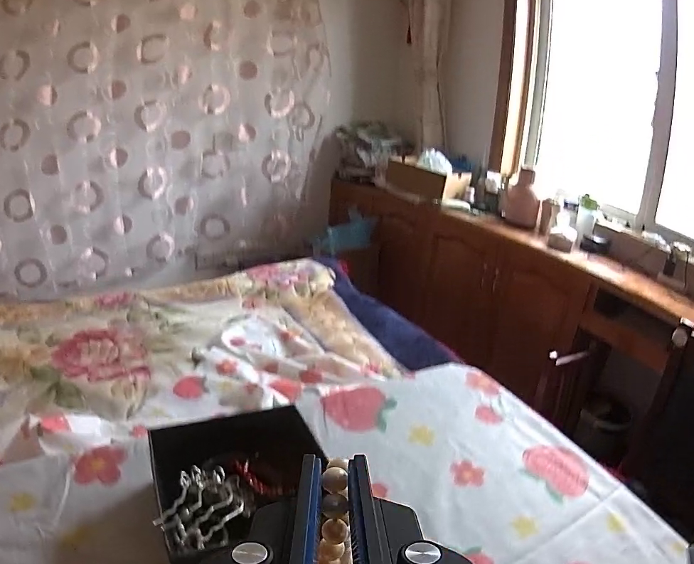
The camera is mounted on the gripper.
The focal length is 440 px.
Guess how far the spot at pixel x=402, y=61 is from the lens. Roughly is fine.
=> It's about 229 cm away.
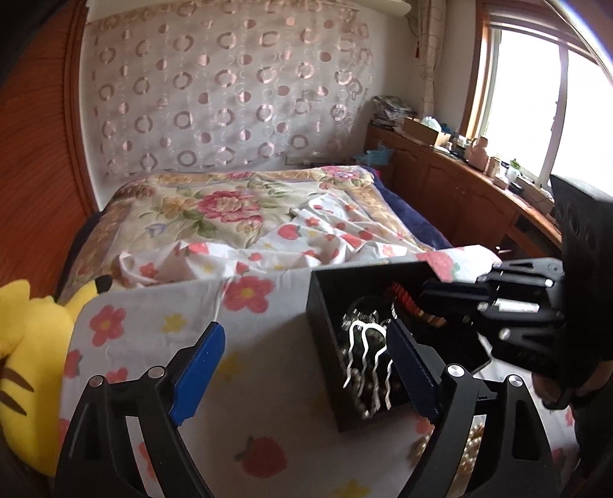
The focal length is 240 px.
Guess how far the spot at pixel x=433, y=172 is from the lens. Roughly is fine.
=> It's about 139 cm away.
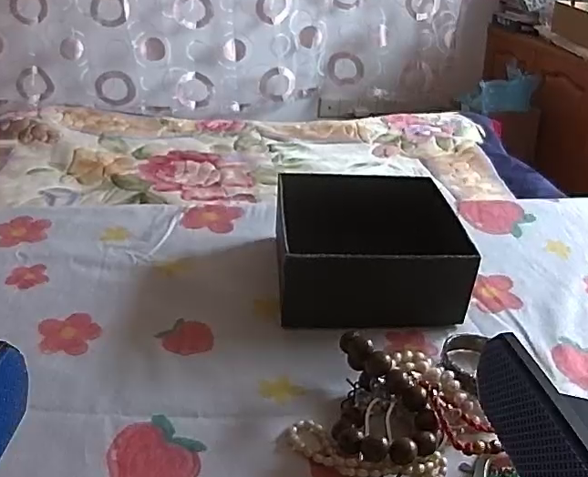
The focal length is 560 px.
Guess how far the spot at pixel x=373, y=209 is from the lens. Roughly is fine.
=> It's about 46 cm away.
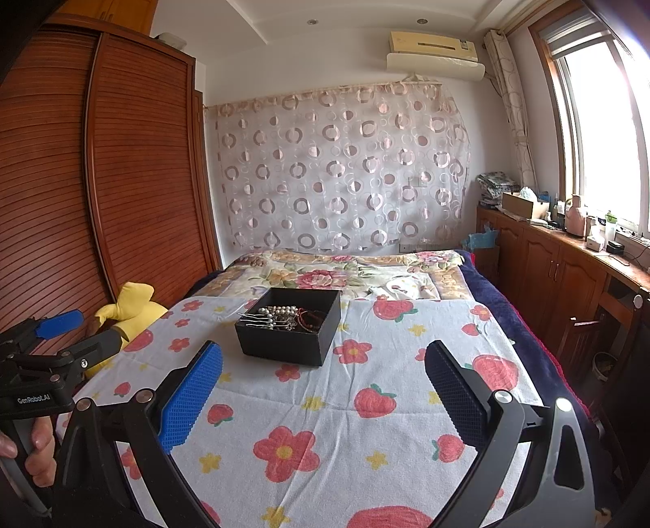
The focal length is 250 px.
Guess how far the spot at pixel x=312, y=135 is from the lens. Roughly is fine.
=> It's about 192 cm away.
